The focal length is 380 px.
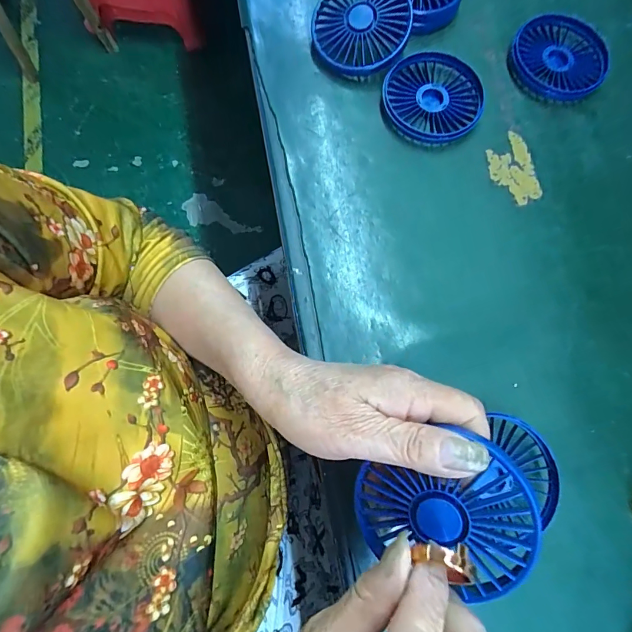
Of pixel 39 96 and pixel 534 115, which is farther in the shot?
pixel 39 96

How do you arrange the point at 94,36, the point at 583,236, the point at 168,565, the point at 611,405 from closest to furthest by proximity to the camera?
the point at 168,565 < the point at 611,405 < the point at 583,236 < the point at 94,36

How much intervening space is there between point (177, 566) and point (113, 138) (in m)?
1.258

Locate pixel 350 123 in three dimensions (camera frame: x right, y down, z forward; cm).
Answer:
(3.1, -17.4, 34.7)

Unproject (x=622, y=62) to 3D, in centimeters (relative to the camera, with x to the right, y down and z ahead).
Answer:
(30.4, -25.1, 38.0)

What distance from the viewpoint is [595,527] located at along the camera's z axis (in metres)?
0.271

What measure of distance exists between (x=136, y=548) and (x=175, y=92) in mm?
1246

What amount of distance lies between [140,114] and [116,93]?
0.080 meters

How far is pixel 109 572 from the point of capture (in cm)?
19.3

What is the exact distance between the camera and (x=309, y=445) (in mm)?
188

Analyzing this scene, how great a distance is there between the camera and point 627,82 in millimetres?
377

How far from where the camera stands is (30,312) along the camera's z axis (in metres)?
0.163

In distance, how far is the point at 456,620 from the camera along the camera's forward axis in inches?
5.98

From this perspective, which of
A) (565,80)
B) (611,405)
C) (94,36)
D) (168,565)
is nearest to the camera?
(168,565)

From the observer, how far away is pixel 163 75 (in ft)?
3.683

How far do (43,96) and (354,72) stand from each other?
1.146 m

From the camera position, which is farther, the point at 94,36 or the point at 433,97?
the point at 94,36

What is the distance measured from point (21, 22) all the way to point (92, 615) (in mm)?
1530

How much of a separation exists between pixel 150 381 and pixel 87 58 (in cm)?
126.2

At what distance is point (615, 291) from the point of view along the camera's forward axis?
316 millimetres

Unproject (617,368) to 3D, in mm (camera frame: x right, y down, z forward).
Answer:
(238, 41, 303)

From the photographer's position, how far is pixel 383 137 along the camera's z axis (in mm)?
344
